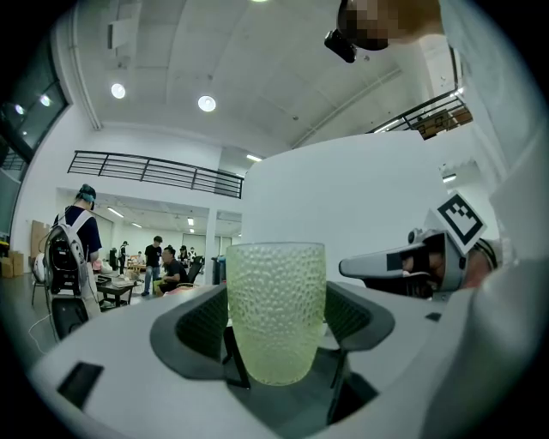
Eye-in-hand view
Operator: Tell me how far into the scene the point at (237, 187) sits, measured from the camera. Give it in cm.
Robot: 414 cm, roughly.
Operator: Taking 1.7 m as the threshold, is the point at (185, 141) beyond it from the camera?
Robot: Yep
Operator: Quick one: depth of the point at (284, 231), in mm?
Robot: Looks like 2066 mm.
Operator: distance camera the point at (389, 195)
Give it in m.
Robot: Depth: 0.89 m.
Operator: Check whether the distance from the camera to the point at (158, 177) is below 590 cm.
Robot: Yep
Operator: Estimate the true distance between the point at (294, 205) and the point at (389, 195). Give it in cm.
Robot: Around 124 cm, point to point.
